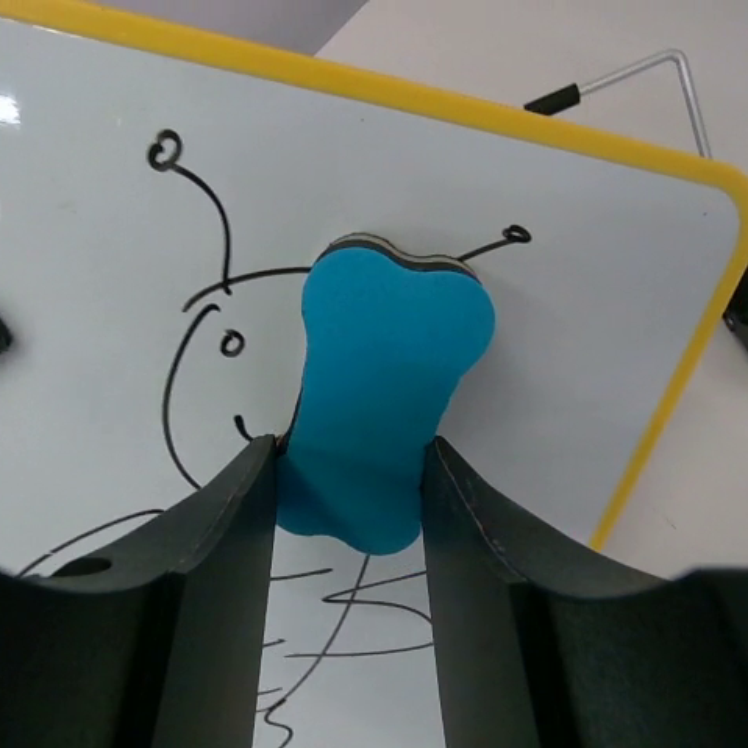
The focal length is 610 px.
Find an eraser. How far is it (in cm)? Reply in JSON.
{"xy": [383, 383], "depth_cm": 13.2}
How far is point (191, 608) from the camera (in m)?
0.072
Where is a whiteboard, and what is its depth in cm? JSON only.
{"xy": [24, 235], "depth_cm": 12.4}
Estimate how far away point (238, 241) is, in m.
0.133
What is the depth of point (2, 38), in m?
0.109
